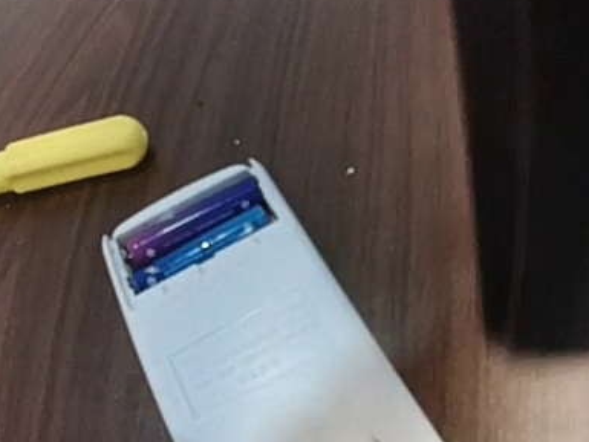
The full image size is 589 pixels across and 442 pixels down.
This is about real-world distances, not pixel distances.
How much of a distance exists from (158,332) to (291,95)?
0.332 feet

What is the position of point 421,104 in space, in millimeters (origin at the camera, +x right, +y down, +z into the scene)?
(44, -41, 175)

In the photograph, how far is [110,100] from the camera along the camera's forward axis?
0.668ft

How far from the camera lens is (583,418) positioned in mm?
110

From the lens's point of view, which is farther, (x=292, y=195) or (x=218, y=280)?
(x=292, y=195)

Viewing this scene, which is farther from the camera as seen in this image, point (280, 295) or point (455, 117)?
point (455, 117)

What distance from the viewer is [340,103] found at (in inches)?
7.11

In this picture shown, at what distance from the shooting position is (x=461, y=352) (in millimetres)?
126

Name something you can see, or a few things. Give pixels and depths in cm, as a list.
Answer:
- batteries (195, 230): 14.5 cm
- yellow-handled screwdriver (37, 161): 17.0 cm
- remote control (305, 421): 10.7 cm

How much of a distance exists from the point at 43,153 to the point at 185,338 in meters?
0.095

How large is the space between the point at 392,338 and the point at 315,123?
0.081 meters

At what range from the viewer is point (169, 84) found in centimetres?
20.1

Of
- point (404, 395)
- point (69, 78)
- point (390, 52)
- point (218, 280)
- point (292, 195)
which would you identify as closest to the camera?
point (404, 395)

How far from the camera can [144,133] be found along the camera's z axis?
17.5cm

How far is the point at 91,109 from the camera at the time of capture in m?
0.203

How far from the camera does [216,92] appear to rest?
0.194 metres

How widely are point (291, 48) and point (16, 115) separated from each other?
129mm

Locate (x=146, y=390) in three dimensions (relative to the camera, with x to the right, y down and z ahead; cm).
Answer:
(-4.2, 4.7, 13.4)
